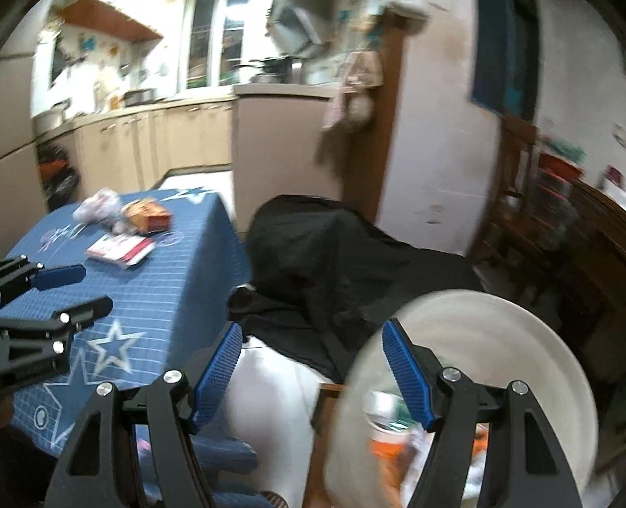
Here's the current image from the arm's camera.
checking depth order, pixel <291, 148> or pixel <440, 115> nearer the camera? Pixel <440, 115>.
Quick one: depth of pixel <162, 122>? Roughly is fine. 74 inches.
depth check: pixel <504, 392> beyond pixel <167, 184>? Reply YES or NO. NO.
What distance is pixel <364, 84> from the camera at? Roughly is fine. 29 inches.
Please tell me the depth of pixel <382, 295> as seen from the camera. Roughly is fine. 32 inches.
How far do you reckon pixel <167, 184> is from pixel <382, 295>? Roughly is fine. 87 inches.
